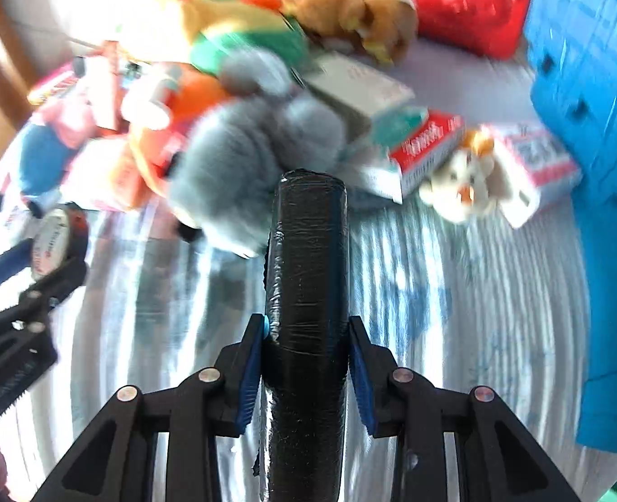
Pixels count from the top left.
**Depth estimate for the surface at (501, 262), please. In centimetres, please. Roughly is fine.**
29 centimetres

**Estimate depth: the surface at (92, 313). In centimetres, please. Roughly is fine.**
28 centimetres

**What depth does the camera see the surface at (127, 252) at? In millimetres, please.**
310 millimetres

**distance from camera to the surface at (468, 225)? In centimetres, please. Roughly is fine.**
31 centimetres

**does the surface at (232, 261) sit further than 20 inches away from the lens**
No

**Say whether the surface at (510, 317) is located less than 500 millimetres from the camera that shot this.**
Yes

